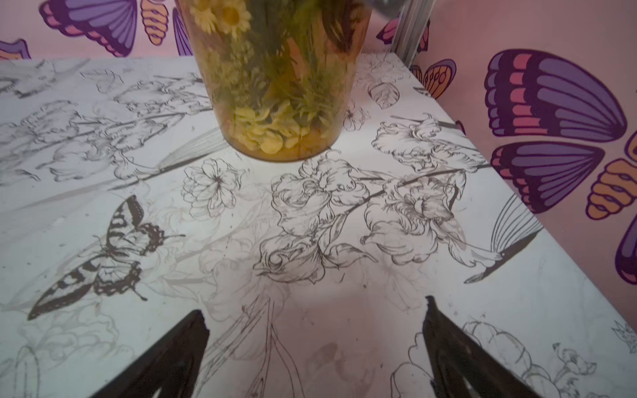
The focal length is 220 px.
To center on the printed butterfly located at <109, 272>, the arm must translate left.
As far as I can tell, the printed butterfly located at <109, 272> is 15.7 centimeters from the camera.
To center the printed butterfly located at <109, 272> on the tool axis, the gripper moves 14.5 centimeters to the left and 2.8 centimeters down.
